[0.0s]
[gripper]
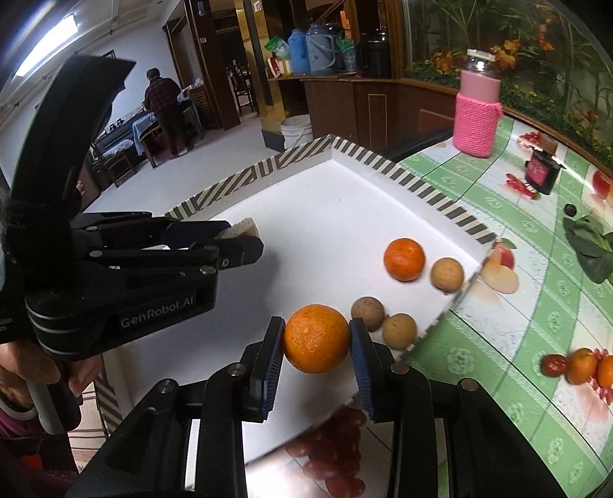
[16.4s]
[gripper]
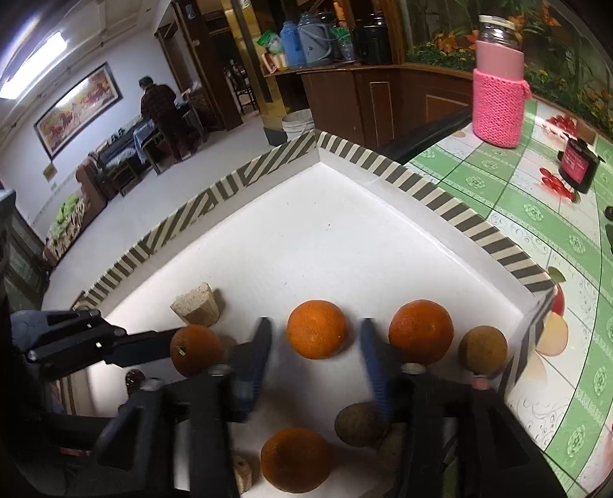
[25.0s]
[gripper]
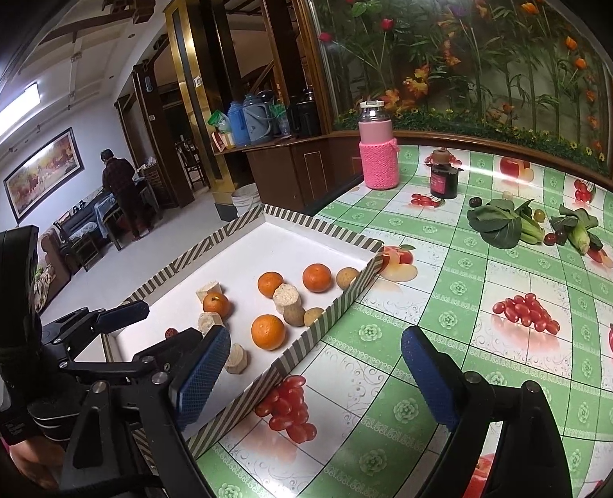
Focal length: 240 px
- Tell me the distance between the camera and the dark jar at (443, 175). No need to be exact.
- 38 cm
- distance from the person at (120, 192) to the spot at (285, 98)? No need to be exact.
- 260 cm
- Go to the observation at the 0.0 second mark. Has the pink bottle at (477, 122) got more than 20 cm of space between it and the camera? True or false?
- true
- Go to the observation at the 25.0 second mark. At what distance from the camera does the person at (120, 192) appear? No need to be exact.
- 247 cm
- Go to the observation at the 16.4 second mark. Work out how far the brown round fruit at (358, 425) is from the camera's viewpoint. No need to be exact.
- 8 cm
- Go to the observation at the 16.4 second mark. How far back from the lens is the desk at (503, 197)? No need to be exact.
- 17 cm
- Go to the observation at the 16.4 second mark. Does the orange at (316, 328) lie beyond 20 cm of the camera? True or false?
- false
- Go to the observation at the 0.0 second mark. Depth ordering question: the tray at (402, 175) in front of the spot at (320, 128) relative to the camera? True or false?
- true
